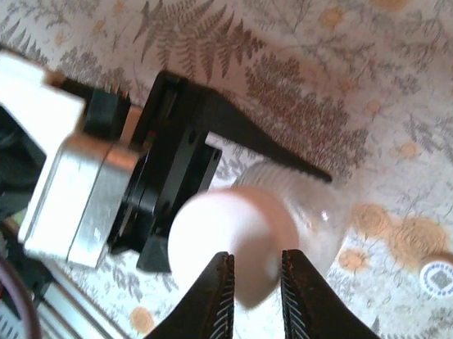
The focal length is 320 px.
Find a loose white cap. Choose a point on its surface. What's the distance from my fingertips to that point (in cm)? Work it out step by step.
Where the fingertips would meet: pixel (258, 266), depth ≈ 9.6 cm
Loose white cap: pixel (439, 277), depth ≈ 24.6 cm
Forward = object depth − fingertip depth = 24.6 − 9.6 = 15.0 cm
Right of the fingertips ≈ 14.4 cm
Down from the fingertips ≈ 6.0 cm
Distance = √(forward² + right² + down²) = √(15.0² + 14.4² + 6.0²) = 21.6 cm
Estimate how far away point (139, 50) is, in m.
0.36
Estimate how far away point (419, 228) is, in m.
0.26
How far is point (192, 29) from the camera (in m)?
0.34
